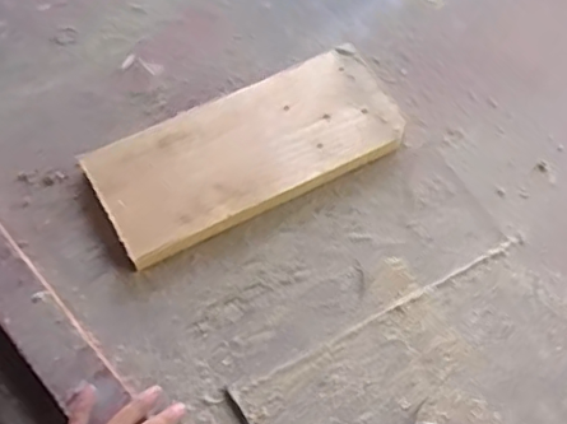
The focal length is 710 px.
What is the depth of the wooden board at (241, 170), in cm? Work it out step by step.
Edge pixels: (107, 218), (382, 86)
Actual size ≈ 31.5 cm
Size in the image = √((382 - 107)² + (218 - 86)²) = 305 px
Distance from the camera = focal length × actual size / size in the image = 710 × 31.5 / 305 = 73.3 cm
